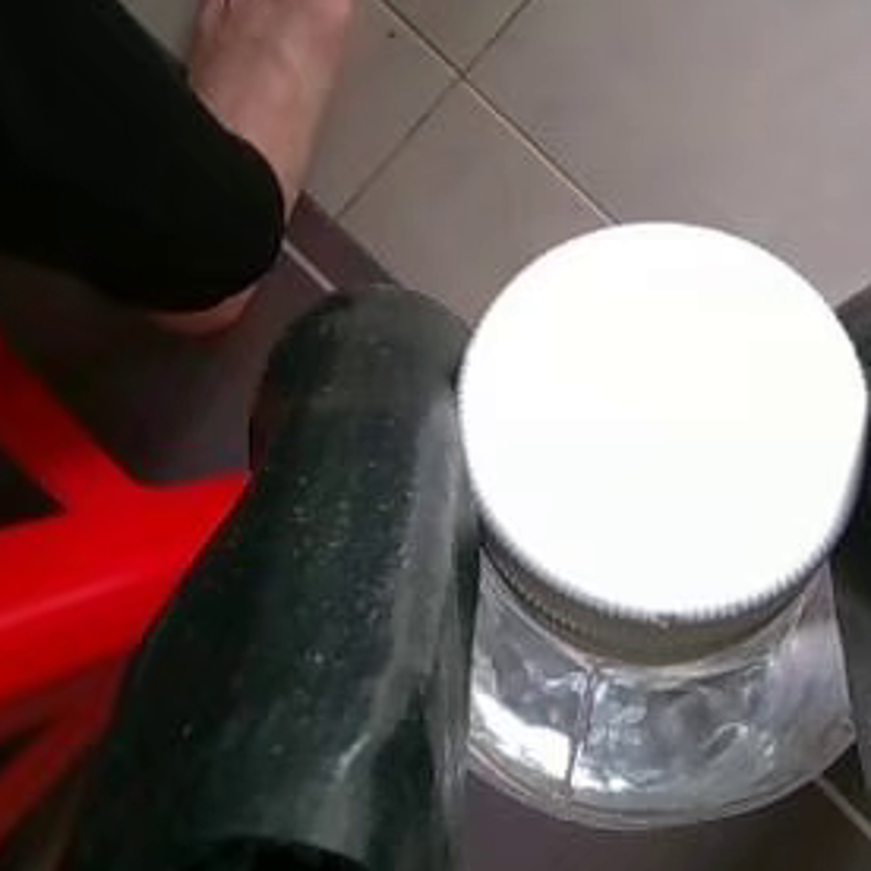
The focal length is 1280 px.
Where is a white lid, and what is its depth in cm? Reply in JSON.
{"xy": [661, 386], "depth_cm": 8.2}
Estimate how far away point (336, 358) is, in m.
0.078
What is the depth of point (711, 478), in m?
0.079
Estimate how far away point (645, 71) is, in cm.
64.7
